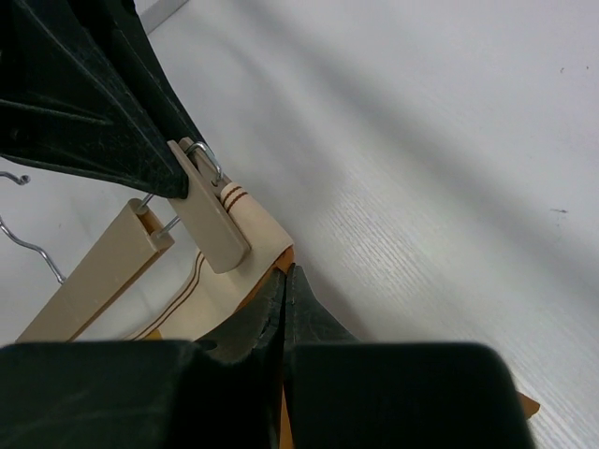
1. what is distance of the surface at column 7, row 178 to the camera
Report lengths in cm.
38.6 centimeters
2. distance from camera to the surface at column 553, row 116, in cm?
23.9 centimeters
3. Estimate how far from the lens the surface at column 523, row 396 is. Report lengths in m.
0.208 meters
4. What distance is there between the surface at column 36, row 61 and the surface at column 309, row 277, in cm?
19.1 centimeters
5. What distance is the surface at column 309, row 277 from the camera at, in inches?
10.4 inches
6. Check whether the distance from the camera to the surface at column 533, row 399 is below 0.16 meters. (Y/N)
N
